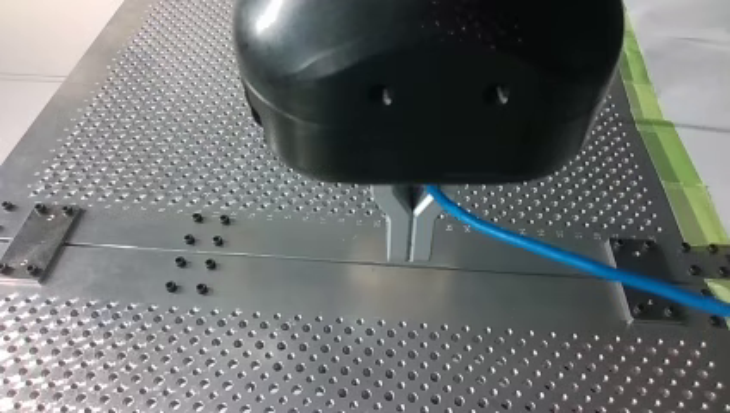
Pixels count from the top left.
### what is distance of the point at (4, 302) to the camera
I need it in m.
It's roughly 0.50 m from the lens.

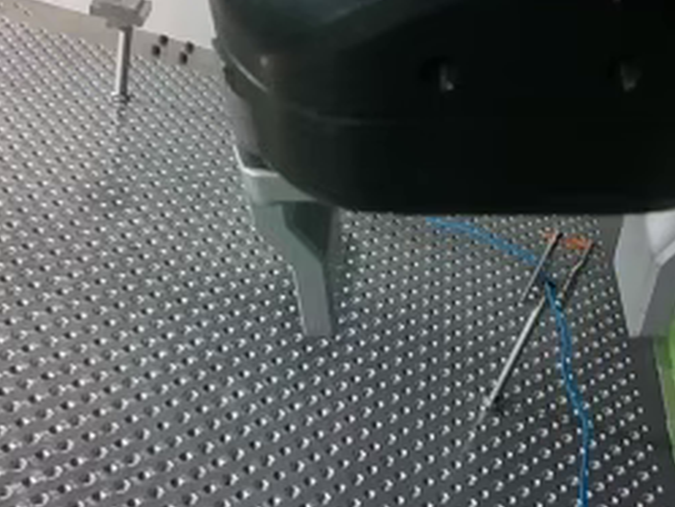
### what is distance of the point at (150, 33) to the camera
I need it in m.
It's roughly 0.97 m from the lens.

